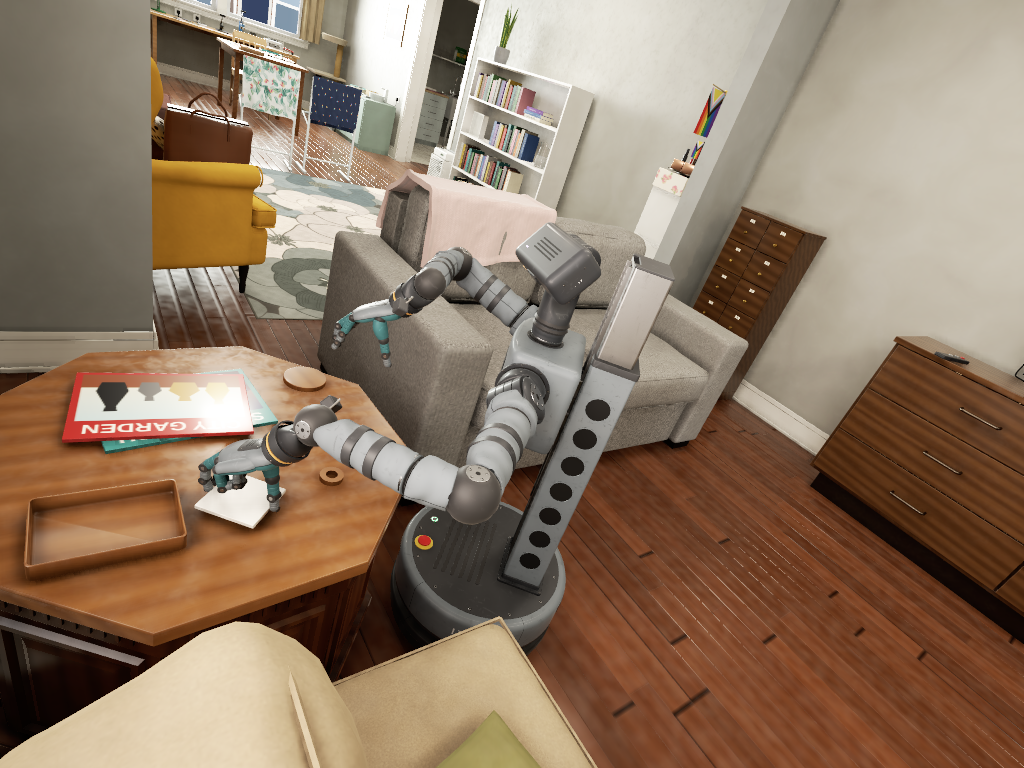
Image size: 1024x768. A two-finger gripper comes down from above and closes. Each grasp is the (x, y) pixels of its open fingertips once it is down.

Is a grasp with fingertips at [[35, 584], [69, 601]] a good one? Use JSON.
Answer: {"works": false, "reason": "finger_hits_object"}

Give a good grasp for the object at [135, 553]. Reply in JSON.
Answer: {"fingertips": [[0, 573], [54, 557]]}

